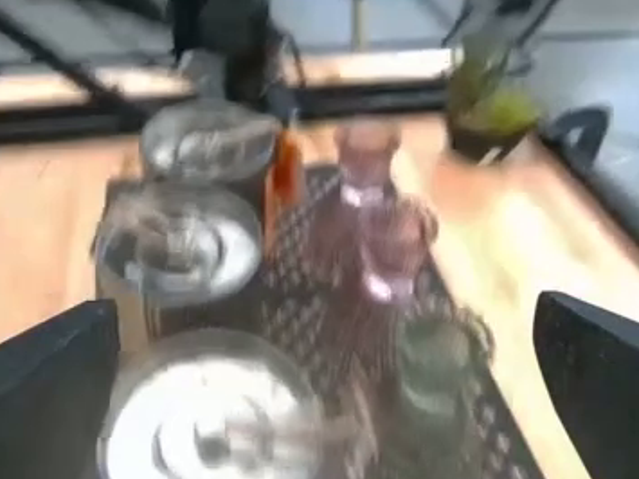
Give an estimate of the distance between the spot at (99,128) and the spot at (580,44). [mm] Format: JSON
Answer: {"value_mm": 3163}
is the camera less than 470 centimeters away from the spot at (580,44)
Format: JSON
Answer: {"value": true}
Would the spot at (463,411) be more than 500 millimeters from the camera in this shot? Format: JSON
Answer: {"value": false}
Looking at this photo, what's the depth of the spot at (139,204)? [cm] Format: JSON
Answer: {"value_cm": 27.9}
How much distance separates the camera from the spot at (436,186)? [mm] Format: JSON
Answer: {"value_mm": 690}
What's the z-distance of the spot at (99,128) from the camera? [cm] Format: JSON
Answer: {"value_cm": 71.4}
